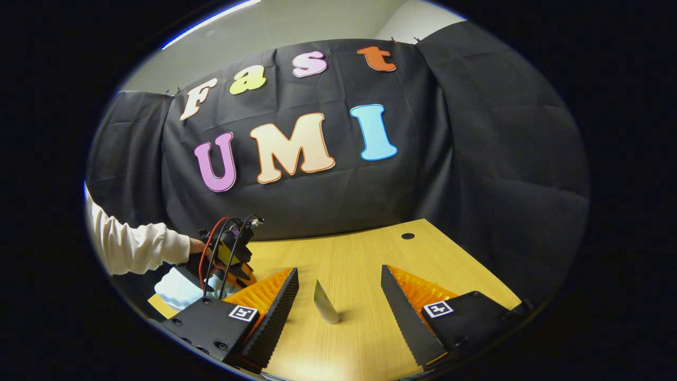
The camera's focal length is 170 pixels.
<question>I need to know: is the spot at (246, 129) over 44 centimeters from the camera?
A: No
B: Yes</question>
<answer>B: Yes</answer>
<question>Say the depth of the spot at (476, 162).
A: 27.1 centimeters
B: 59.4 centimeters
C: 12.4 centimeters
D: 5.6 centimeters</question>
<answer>B: 59.4 centimeters</answer>
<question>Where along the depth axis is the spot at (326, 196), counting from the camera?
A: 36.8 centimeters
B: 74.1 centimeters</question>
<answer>B: 74.1 centimeters</answer>
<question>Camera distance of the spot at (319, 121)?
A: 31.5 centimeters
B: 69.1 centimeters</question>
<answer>B: 69.1 centimeters</answer>
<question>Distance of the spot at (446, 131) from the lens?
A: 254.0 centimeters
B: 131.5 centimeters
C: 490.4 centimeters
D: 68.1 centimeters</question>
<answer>D: 68.1 centimeters</answer>
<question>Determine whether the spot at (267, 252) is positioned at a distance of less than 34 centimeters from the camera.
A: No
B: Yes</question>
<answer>A: No</answer>
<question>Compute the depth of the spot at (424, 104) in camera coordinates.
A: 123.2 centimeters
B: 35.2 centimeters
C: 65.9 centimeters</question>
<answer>C: 65.9 centimeters</answer>
